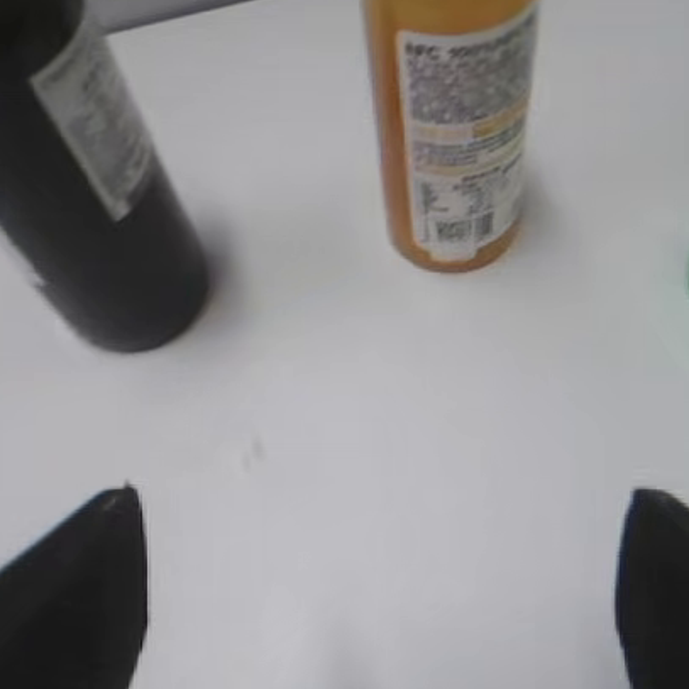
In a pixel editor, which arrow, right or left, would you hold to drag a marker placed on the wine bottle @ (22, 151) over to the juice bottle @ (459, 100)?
right
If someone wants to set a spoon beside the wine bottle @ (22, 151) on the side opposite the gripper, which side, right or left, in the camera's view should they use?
left
